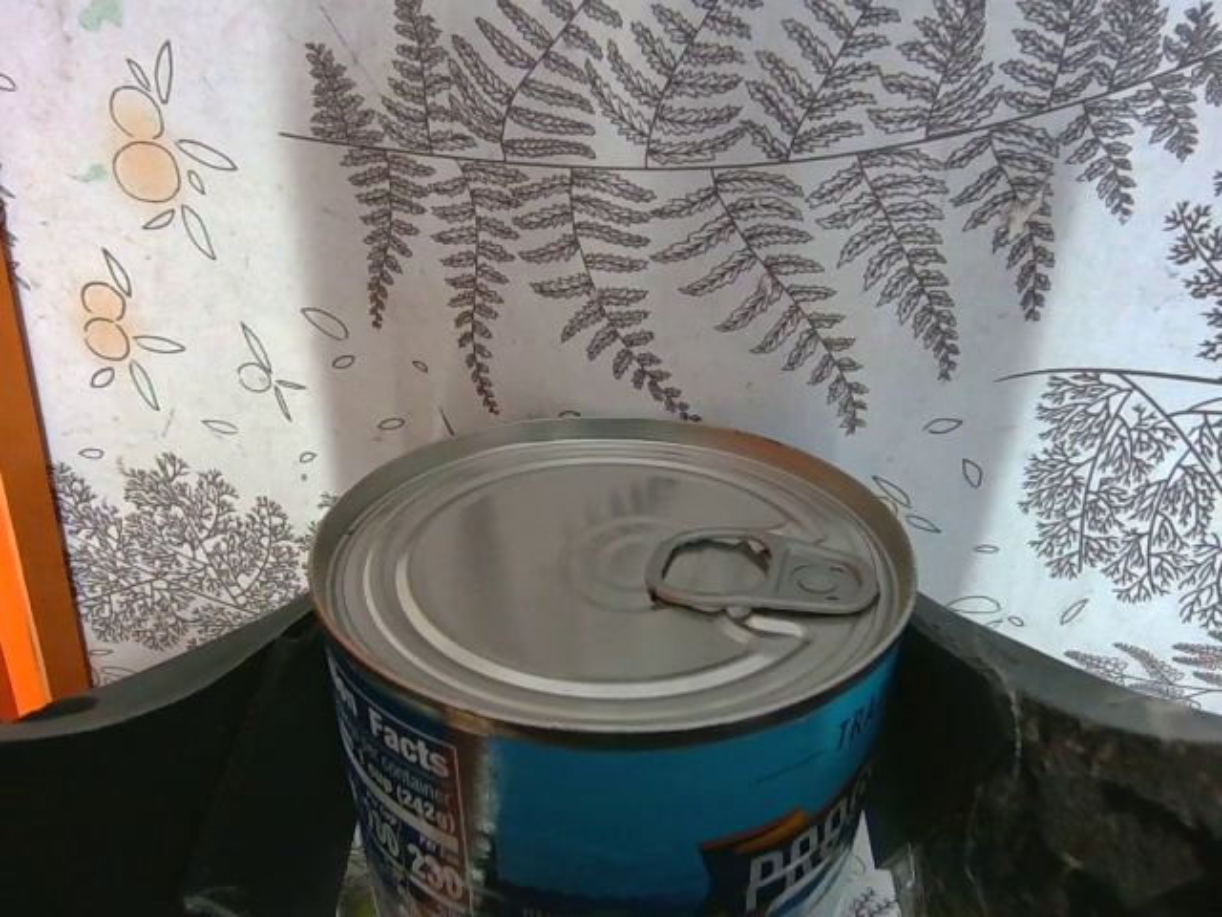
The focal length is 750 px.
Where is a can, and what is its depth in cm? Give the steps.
Position in the image: (613, 635)
Endpoints: (331, 667), (890, 667)
Size in the image = 890 − 331 = 559 px
Real size ≈ 7.0 cm
Depth = focal length × real size / size in the image = 750 × 7.0 / 559 = 9.4 cm
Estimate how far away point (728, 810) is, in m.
0.08
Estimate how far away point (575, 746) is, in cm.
7.7
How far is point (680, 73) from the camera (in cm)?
12.4
